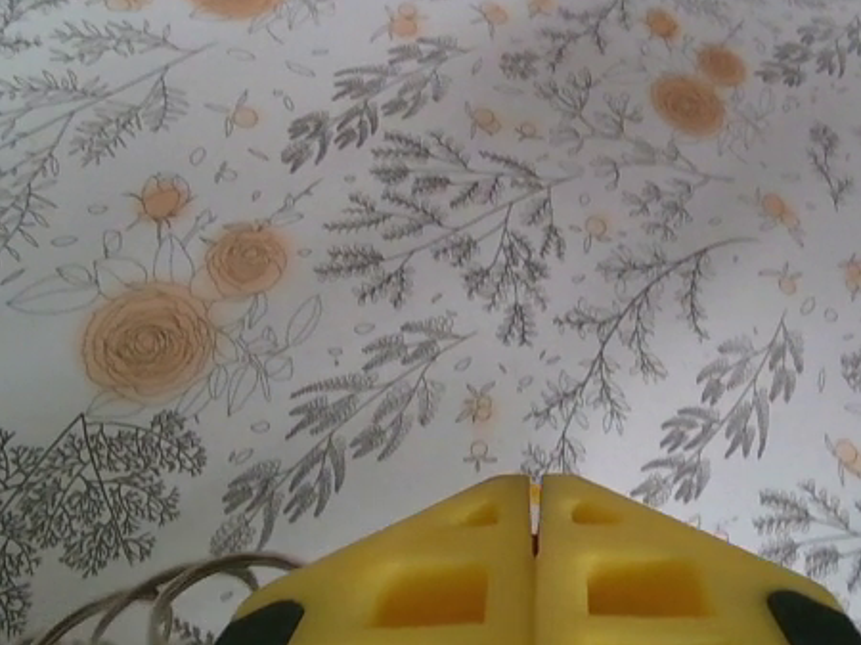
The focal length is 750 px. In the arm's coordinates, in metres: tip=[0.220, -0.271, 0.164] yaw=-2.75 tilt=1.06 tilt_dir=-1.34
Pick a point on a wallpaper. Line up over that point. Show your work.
Wallpaper: pixel (387, 144)
Going straight down, the gripper lands at: (393, 637)
Error right in the picture: about -0.018 m
Error up in the picture: about 0.179 m
Picture right, in the arm's axes = (cos(yaw), sin(yaw)) = (cos(-2.75), sin(-2.75)) = (-0.924, -0.382)
Picture up, in the arm's axes = (-sin(yaw), cos(yaw)) = (0.382, -0.924)
Move = error right * picture right + error up * picture up = -0.018 * (-0.924, -0.382) + 0.179 * (0.382, -0.924) = (0.085, -0.159) m
New position = tip + move = (0.220, -0.271) + (0.085, -0.159) = (0.305, -0.430) m
Distance to move = sqrt(0.085^2 + (-0.159)^2) = 0.180 m
Already lined up (within 0.02 m)? 0.180 >= 0.02, so no
